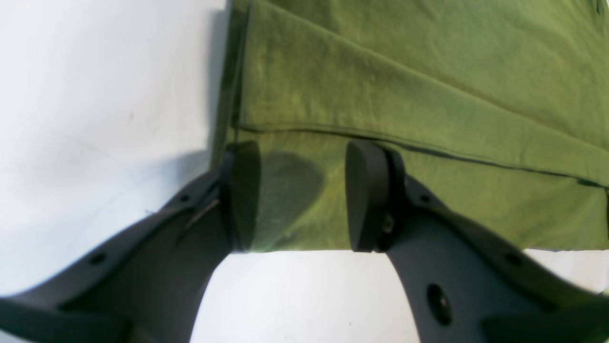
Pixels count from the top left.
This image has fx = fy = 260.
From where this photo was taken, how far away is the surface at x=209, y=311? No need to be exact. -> 11 cm
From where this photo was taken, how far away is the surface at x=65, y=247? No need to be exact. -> 9 cm
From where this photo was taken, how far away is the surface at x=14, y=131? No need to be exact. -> 8 cm
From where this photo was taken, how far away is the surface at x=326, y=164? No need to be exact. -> 13 cm
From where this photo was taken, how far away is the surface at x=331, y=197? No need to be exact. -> 13 cm
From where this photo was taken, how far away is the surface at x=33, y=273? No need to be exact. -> 9 cm
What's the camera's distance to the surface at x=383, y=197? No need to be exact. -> 8 cm
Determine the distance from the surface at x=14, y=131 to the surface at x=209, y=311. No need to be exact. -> 10 cm
